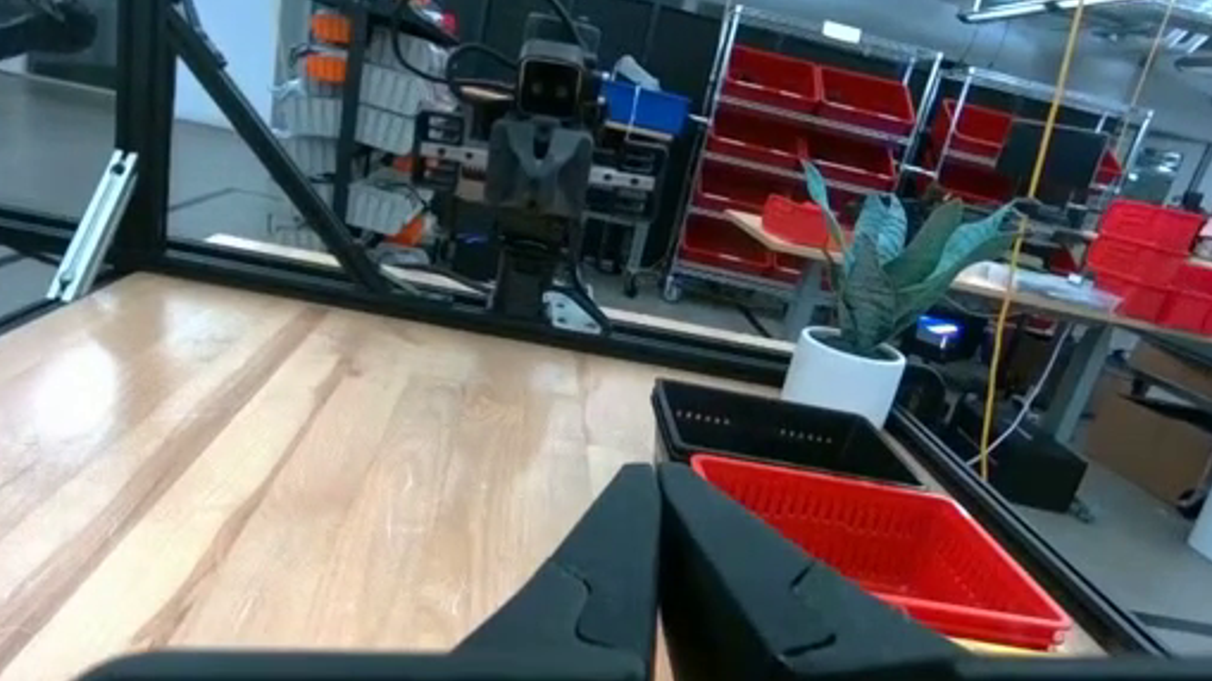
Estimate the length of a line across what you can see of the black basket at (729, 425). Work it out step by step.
Physical size ≈ 16.4 cm
Opposite edges: (656, 417), (902, 462)
Size in the image = √((902 − 656)² + (462 − 417)²) = 250 px
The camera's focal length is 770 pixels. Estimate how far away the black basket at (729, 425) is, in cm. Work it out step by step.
Depth = focal length × physical size / size in the image = 770 × 16.4 / 250 = 50.5 cm
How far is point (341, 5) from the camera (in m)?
2.419
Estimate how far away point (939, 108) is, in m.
4.345
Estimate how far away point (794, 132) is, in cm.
419.3
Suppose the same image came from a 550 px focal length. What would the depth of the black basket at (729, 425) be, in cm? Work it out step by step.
Depth = focal length × physical size / size in the image = 550 × 16.4 / 250 = 36.1 cm
